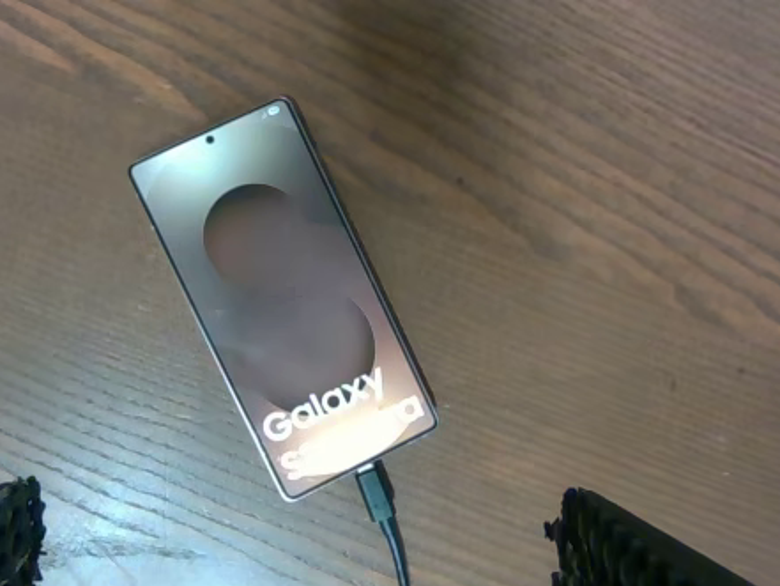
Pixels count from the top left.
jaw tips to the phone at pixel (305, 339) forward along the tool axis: 0.15 metres
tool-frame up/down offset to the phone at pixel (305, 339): down by 0.05 metres
